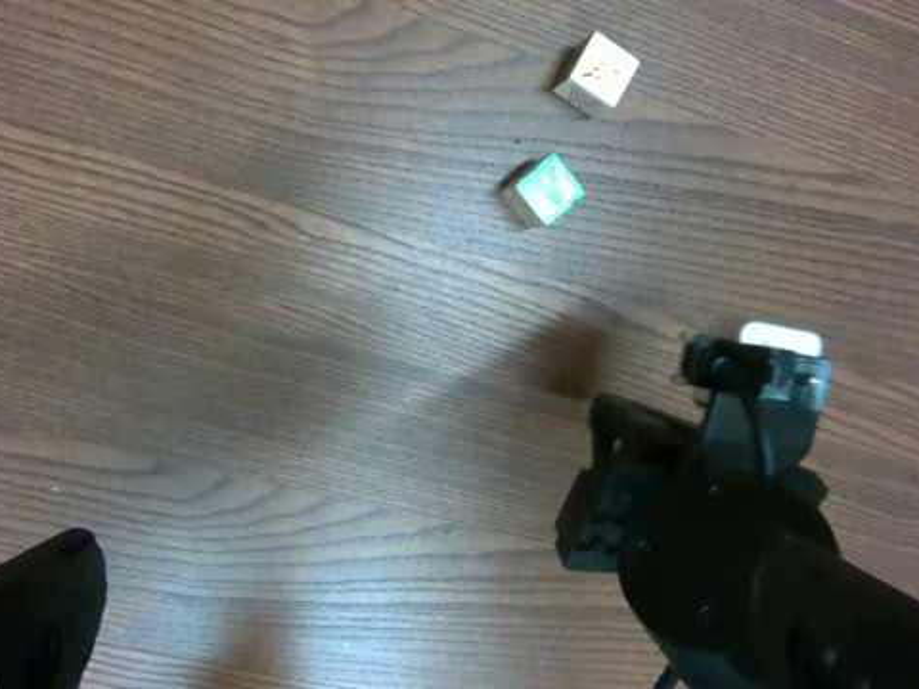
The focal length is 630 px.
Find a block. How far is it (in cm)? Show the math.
Location: (602, 67)
Edges: (570, 58), (623, 93)
Apparent size = √((623 − 570)² + (93 − 58)²) = 64 px
Real size ≈ 3.5 cm
Distance from the camera = focal length × real size ÷ apparent size = 630 × 3.5 ÷ 64 = 34.5 cm
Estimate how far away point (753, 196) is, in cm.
39.2
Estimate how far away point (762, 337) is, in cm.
25.1
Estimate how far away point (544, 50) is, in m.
0.361
